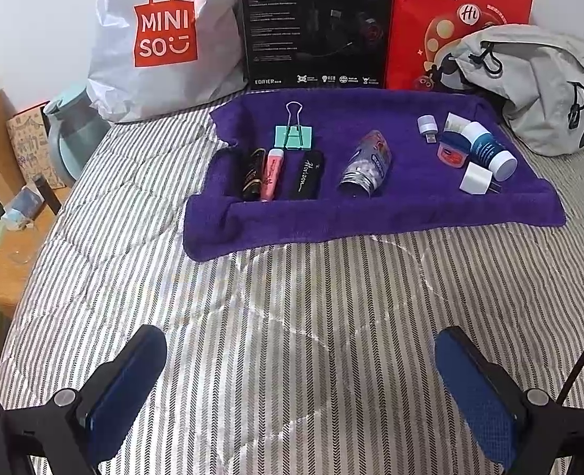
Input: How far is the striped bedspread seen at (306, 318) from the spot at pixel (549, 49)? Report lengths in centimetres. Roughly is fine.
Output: around 42 centimetres
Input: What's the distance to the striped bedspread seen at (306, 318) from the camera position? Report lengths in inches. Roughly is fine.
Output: around 9 inches
